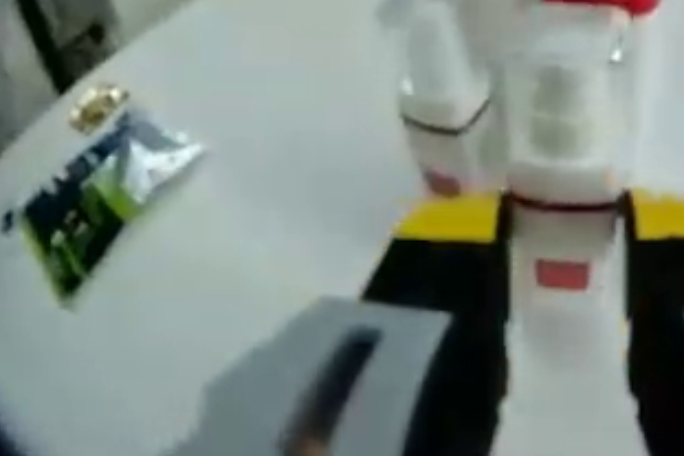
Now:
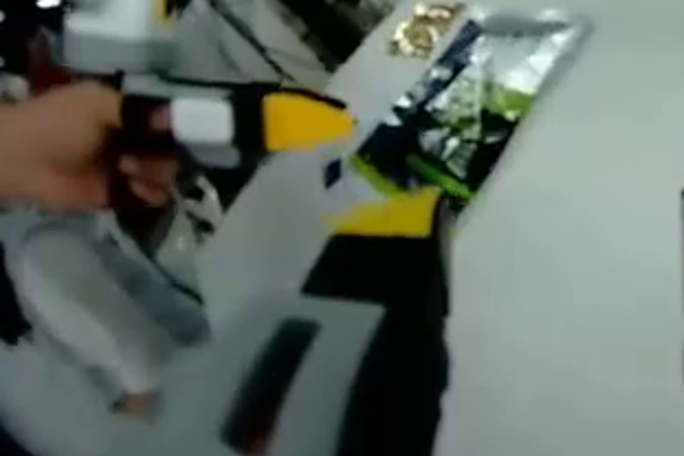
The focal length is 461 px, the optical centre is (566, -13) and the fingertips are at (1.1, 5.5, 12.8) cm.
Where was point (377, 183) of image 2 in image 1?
[32, 244]
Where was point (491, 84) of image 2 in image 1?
[119, 182]
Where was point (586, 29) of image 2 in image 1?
[199, 156]
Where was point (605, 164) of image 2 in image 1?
[174, 285]
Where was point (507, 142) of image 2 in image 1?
[115, 240]
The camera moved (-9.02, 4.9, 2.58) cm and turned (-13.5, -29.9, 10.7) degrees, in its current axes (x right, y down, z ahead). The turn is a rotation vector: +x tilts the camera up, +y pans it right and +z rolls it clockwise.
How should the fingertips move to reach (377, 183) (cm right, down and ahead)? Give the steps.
In image 1: (32, 244)
Lens distortion: too large to triangulate
Depth ≈ 25.5 cm
Right of the camera ≈ -11.9 cm
Down from the camera ≈ 12.4 cm
From the fingertips = (right, down, depth) - fingertips = (-11.9, 12.4, 25.5) - (1.1, 5.5, 12.8) = (-13.0, 6.9, 12.7) cm
Is that point where the fingertips would close? no
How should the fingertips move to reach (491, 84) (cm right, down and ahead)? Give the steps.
In image 1: (119, 182)
Lens distortion: too large to triangulate
Depth ≈ 28.4 cm
Right of the camera = (x - centre x) · depth / focal length = (491 - 566) · 28.4 / 461 = -4.6 cm
Down from the camera = (y - centre y) · depth / focal length = (84 - (-13)) · 28.4 / 461 = 6.0 cm
From the fingertips = (right, down, depth) - fingertips = (-4.6, 6.0, 28.4) - (1.1, 5.5, 12.8) = (-5.7, 0.5, 15.6) cm
Is that point where the fingertips would close? no
